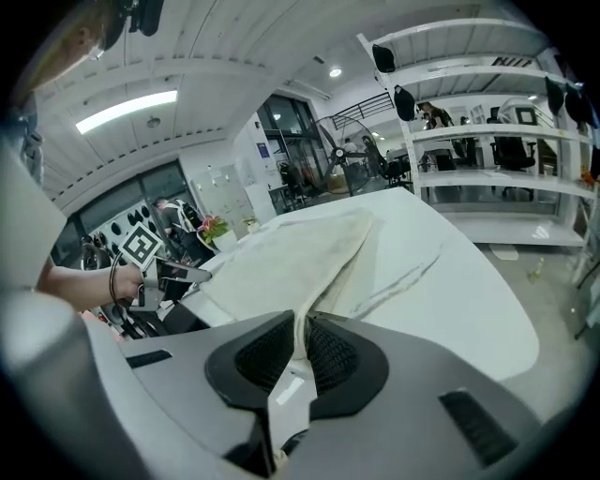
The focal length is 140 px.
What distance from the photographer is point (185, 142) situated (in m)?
2.081

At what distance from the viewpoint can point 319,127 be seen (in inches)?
44.63

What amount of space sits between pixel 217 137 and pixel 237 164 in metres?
0.856

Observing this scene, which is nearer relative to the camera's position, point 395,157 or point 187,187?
point 395,157

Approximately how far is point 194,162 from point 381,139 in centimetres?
681.3

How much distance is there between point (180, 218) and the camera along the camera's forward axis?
5.128 feet

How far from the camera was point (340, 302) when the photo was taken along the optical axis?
0.141 m

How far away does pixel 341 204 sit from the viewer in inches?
22.29

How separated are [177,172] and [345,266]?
3887mm

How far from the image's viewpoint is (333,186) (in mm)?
1372

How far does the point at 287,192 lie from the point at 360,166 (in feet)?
9.696

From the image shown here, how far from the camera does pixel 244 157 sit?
3077 millimetres

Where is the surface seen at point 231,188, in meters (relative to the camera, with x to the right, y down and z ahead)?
(-1.389, -1.085, 2.554)

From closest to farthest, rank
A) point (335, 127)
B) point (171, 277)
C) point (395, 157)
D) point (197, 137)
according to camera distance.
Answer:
point (171, 277), point (335, 127), point (395, 157), point (197, 137)

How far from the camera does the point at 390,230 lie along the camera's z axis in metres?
0.240

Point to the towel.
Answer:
(291, 252)

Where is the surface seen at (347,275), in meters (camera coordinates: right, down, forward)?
(0.059, 0.041, 0.175)

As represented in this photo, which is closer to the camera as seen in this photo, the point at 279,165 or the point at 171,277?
the point at 171,277
